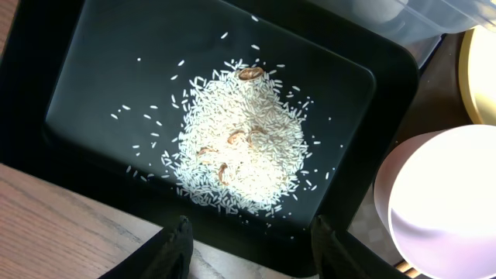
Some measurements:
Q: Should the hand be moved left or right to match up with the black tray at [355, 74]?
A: right
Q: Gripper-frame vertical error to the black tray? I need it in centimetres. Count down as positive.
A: -2.9
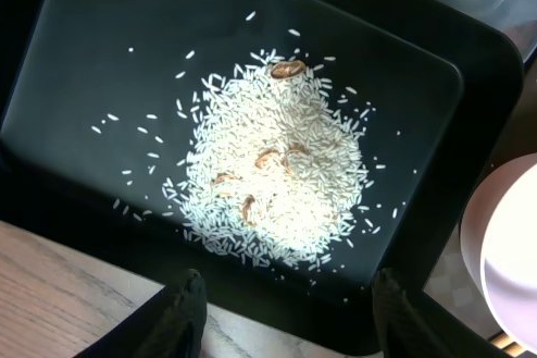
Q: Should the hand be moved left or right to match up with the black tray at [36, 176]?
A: left
